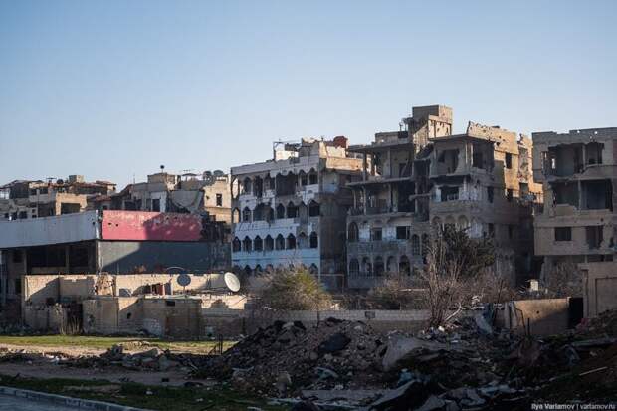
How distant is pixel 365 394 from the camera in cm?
2281

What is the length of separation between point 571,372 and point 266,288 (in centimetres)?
2734

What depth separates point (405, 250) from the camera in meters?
62.0

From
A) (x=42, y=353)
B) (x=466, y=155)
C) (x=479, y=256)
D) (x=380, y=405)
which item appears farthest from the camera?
(x=466, y=155)

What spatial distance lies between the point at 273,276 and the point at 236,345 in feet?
46.4

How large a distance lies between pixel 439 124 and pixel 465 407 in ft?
162

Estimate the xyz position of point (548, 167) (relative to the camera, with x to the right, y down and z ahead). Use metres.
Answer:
(15.02, -2.36, 58.31)

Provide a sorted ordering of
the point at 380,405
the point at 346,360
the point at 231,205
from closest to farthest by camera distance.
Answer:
the point at 380,405
the point at 346,360
the point at 231,205

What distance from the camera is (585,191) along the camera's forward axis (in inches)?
2245

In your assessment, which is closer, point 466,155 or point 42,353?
point 42,353

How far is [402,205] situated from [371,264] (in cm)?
467

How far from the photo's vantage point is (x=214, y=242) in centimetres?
7550

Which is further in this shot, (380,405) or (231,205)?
(231,205)

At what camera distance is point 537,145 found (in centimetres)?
5841

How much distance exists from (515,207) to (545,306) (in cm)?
3293

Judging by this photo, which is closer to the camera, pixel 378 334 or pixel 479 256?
pixel 378 334

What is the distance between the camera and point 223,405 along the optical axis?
68.9ft

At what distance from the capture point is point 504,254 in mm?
60188

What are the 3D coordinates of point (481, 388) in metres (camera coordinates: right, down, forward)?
(3.69, 3.91, 19.95)

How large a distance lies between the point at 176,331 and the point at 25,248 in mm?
28702

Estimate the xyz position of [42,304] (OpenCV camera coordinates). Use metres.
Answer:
(-15.58, 5.77, 54.62)

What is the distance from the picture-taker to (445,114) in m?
66.6

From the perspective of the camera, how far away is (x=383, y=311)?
38.8 metres
